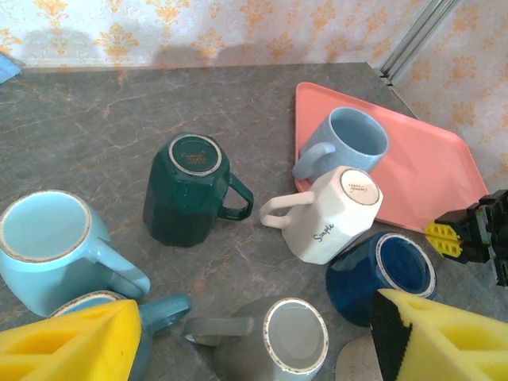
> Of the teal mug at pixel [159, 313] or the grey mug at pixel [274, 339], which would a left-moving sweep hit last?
the teal mug
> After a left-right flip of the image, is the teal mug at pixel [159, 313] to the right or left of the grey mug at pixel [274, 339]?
right
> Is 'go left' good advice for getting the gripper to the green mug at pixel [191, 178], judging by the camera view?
yes
